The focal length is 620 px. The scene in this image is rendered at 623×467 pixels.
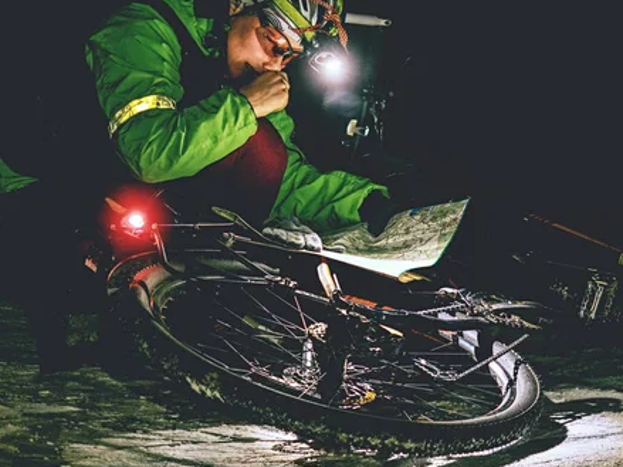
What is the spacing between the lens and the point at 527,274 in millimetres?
3540

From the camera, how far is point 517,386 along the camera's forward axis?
3.11m

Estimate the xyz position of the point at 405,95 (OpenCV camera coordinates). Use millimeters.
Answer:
(1000, -1476, 6583)

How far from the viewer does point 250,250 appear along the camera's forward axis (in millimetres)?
2989

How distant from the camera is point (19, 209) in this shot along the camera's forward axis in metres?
3.32

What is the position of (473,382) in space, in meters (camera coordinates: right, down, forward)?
(0.97, 0.89, 3.77)

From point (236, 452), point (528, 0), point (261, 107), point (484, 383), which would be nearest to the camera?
point (236, 452)

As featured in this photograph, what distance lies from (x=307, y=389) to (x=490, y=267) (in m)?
1.49

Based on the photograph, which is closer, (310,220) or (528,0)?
(310,220)

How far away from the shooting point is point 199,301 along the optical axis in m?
3.62

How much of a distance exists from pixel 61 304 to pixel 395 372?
1.80m

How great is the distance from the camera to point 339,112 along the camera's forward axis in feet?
18.6

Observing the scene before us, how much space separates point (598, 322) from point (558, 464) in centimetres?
120

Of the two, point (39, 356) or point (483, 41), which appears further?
point (483, 41)

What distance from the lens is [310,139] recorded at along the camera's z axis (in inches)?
238

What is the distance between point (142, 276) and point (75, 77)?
115cm

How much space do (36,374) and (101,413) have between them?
54 cm

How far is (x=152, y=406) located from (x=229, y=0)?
7.09ft

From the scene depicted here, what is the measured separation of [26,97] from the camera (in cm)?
331

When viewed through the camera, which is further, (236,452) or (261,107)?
(261,107)

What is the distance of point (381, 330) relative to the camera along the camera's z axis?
265 centimetres

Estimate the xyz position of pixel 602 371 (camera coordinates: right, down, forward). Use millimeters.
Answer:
(1793, 847, 3910)

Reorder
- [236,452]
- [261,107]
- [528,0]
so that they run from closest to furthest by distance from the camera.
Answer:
[236,452], [261,107], [528,0]
